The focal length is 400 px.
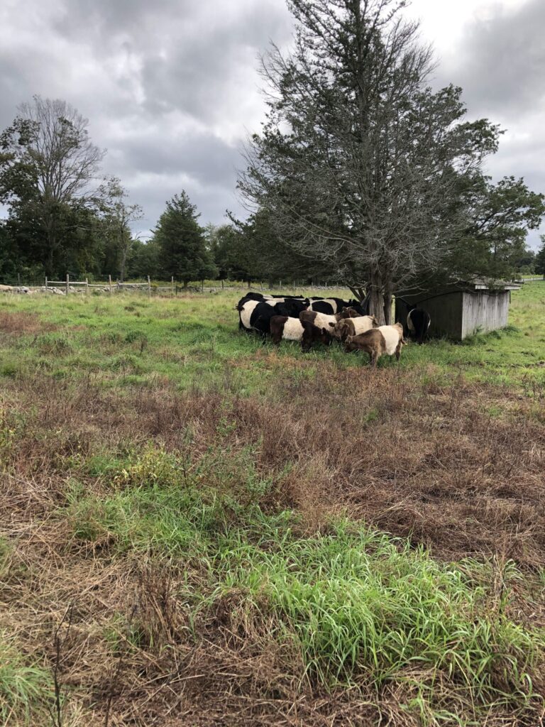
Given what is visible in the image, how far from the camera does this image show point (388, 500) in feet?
11.7

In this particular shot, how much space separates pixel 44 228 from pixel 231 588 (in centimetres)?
4224

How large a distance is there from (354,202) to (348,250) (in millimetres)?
1304

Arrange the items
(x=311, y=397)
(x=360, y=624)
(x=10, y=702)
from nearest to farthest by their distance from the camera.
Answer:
(x=10, y=702) < (x=360, y=624) < (x=311, y=397)

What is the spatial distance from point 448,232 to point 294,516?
34.0ft

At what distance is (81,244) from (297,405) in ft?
129

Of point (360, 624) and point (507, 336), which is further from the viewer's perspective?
point (507, 336)

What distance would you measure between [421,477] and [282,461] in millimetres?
1392

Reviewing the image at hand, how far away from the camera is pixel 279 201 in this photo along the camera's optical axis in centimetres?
1161

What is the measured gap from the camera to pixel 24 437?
4125mm

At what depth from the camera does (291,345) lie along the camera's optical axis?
37.3 feet

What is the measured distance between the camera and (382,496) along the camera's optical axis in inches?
142

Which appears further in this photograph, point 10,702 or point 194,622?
point 194,622

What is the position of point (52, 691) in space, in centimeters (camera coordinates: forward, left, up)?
(181, 99, -147)

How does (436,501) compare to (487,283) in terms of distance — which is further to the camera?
(487,283)

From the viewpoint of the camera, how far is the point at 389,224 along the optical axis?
10.4 metres

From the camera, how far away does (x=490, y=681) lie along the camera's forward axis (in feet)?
6.24

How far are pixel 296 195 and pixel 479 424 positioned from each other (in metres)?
8.76

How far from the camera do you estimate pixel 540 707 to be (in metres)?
1.78

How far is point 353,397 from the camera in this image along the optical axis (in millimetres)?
6586

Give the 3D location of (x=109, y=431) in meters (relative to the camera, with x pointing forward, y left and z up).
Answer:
(4.64, 1.88, -0.78)

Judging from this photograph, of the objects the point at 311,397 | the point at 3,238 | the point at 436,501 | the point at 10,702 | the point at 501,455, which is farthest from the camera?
the point at 3,238

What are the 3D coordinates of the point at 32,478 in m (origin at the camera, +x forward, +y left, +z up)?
(3.48, 2.07, -0.99)
